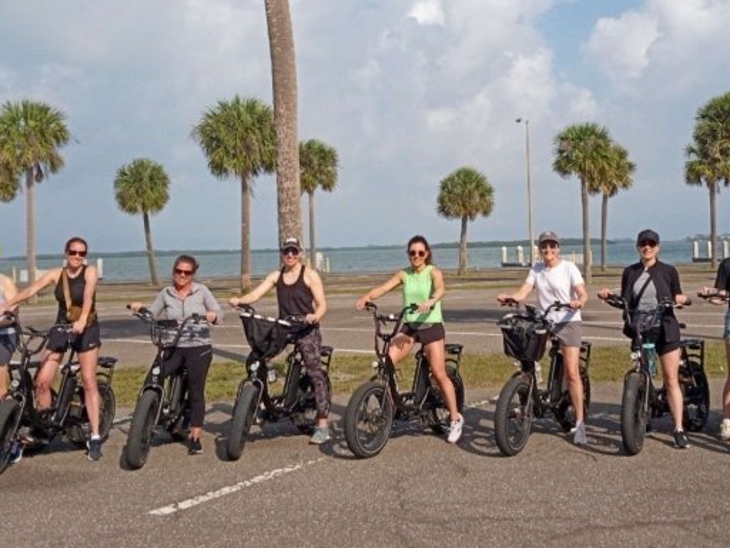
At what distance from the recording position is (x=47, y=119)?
128 feet

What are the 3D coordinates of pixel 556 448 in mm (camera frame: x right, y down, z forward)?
(1610, 1468, 7424)

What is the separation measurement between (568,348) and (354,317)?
16859mm

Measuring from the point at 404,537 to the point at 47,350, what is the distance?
12.4 ft

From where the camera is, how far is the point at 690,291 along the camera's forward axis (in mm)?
32267

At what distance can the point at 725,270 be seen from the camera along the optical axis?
729cm

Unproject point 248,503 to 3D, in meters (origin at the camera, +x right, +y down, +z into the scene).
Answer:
(-0.79, 1.55, 6.13)

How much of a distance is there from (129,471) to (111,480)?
26 cm

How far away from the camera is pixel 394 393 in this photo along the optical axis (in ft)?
24.6

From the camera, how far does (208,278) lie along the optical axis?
72.6 meters

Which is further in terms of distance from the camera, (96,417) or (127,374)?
(127,374)

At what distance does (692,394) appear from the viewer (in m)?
7.81

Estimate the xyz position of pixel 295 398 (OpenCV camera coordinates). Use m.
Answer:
(-0.62, 1.13, 8.17)

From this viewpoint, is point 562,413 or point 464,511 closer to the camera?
point 464,511

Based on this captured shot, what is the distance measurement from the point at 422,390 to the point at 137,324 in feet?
53.4

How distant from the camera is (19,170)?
126 ft

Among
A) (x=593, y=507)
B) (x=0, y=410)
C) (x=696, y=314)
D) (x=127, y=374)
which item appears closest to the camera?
(x=593, y=507)

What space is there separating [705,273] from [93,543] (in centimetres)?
5219

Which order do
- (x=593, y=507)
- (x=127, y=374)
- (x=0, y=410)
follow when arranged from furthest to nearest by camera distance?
(x=127, y=374) > (x=0, y=410) > (x=593, y=507)

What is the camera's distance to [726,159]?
4432cm

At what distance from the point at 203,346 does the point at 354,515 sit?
2.44 m

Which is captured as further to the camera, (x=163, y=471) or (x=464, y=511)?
(x=163, y=471)

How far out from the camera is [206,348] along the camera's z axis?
7.62 meters
